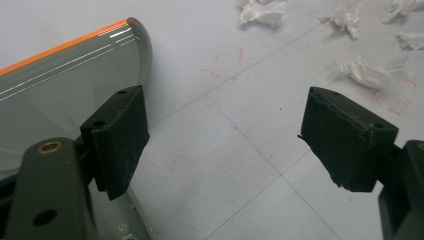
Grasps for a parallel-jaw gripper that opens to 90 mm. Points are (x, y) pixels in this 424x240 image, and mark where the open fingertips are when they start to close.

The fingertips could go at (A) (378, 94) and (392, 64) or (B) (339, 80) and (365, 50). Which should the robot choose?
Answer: A

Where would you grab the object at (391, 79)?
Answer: [[365, 95], [386, 57]]

